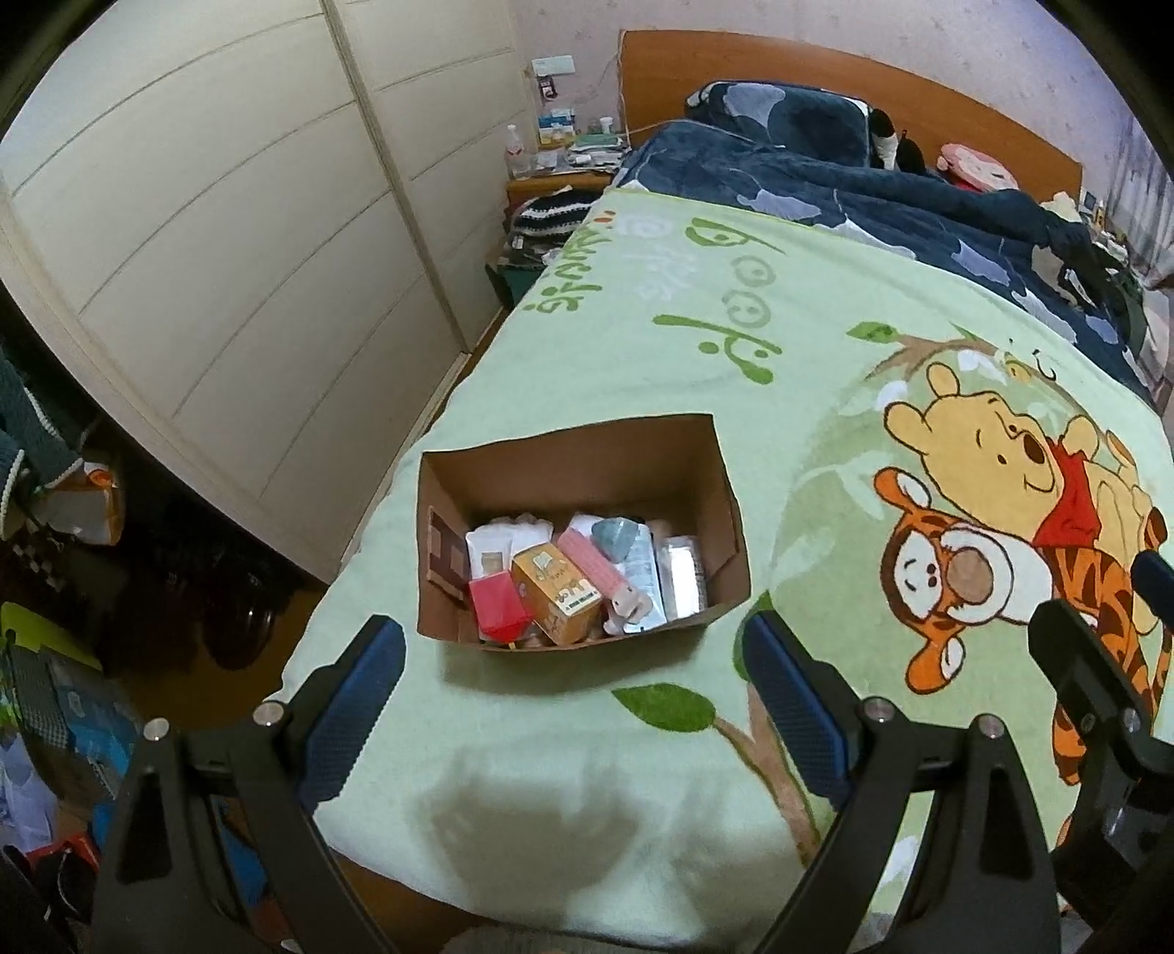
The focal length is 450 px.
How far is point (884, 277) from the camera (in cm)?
63.6
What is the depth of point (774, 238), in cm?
73.3
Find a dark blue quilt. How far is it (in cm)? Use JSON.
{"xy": [695, 157], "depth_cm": 101.2}
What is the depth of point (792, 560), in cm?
42.5
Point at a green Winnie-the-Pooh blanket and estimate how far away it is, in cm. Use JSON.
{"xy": [935, 472], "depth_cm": 44.3}
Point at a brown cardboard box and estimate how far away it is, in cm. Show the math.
Pixel: (556, 591)
Endpoints: (522, 552), (587, 630)
Span in pixels = sqrt((587 - 522)^2 + (630 - 552)^2) = 102 px
Actual span: about 9.0 cm
Depth = focal length * actual span / span in pixels = 450 * 9.0 / 102 = 39.7 cm
